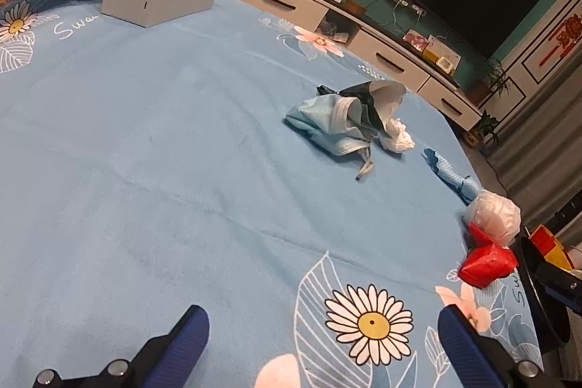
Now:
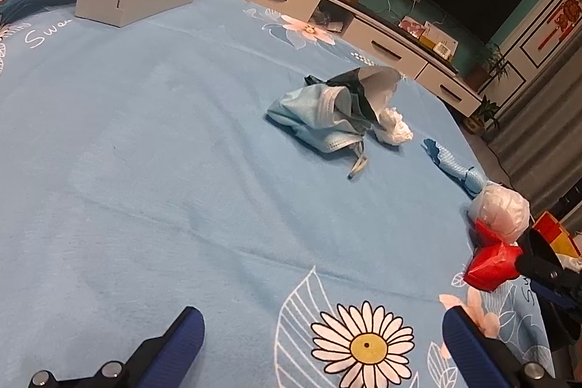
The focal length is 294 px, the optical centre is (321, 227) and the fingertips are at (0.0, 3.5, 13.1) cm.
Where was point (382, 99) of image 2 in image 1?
[388, 110]
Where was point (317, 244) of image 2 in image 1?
[327, 233]
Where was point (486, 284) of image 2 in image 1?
[478, 281]
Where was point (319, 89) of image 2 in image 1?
[333, 98]
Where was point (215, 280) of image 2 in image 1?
[242, 255]
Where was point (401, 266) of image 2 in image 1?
[402, 258]
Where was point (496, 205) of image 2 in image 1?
[488, 210]
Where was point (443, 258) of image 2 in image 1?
[437, 255]
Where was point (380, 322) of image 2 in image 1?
[383, 303]
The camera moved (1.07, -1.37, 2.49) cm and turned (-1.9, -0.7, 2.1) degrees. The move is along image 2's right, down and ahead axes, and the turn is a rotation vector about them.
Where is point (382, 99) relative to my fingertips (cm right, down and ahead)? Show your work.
Match in image 1: (388, 110)
Lens distortion: too large to triangulate
Depth by eye ≈ 21.6 cm
Right of the camera ≈ 4.9 cm
Down from the camera ≈ -10.2 cm
Offset = (right, down, depth) - fingertips = (4.9, -10.2, 21.6) - (0.0, 3.5, 13.1) = (4.9, -13.7, 8.5) cm
Would the fingertips close on that exact spot? no
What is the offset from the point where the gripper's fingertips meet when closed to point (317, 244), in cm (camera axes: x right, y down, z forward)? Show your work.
Match in image 1: (327, 233)
Lens distortion: small
Corrected for the turn = (327, 233) rotated by (1.9, 0.7, -2.1) degrees = (331, 223)
Shift in y = 223 - 244 = -21 px
Pixels from centre = 223 - 227 = -4 px
Depth = (focal length · move down - pixels from centre · move ahead) / shift = (294 · (-1.37) - (-4) · 2.49) / (-21) = (-402.78 - (-9.96)) / (-21) = -392.82 / (-21) = 18.7 cm
Right of the camera = (x - centre x) · depth / focal length = (317 - 321) · 18.7 / 294 = -0.3 cm
Down from the camera = (y - centre y) · depth / focal length = (244 - 227) · 18.7 / 294 = 1.1 cm
Offset = (right, down, depth) - fingertips = (-0.3, 1.1, 18.7) - (0.0, 3.5, 13.1) = (-0.3, -2.4, 5.6) cm
Would the fingertips close on that exact spot? no
